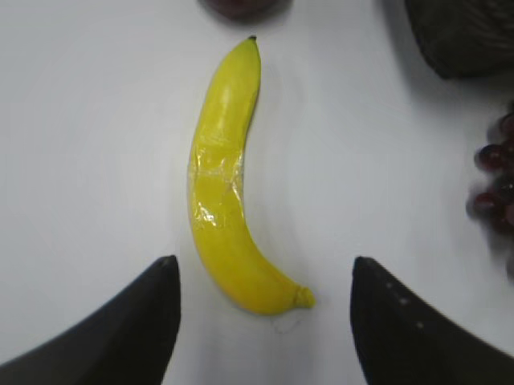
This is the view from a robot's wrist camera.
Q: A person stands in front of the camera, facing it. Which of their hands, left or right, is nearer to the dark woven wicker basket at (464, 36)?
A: left
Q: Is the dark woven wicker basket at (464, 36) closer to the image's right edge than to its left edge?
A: yes
